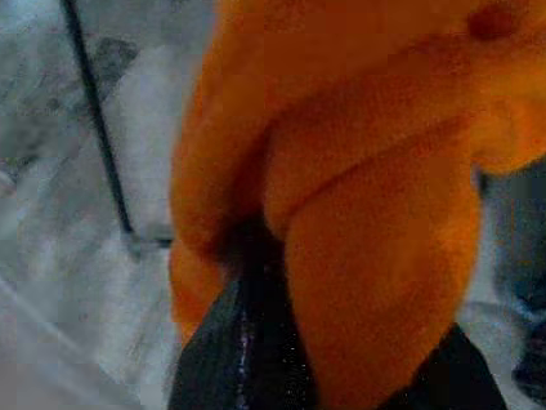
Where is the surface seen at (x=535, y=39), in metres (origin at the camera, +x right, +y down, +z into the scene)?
(0.030, -0.019, 0.061)

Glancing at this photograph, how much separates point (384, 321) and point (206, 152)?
3.1 centimetres

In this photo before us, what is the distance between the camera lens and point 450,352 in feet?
0.201

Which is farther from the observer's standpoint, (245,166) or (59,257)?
(59,257)

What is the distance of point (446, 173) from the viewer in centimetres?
5.7

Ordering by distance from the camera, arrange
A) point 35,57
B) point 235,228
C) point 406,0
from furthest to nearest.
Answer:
point 35,57 > point 235,228 > point 406,0

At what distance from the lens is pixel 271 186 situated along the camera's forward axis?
62 millimetres

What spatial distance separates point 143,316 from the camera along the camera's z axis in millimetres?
809

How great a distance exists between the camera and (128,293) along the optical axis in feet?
2.716

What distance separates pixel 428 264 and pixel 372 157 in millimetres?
13

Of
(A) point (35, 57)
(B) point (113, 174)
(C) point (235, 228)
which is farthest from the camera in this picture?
(A) point (35, 57)

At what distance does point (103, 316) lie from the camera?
2.665 feet

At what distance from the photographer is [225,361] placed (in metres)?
0.057

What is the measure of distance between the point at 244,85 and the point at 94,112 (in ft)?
2.305

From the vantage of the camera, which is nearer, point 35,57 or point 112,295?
point 112,295

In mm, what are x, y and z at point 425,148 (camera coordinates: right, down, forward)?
(17, -6, 57)

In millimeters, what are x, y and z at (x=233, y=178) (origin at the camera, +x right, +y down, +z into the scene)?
(-5, -4, 71)

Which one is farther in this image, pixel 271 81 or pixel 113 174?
pixel 113 174

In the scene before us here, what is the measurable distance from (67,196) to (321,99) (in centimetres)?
93.1

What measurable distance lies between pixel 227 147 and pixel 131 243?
835 mm

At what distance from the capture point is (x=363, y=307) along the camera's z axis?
0.056 meters

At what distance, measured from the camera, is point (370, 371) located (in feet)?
0.188
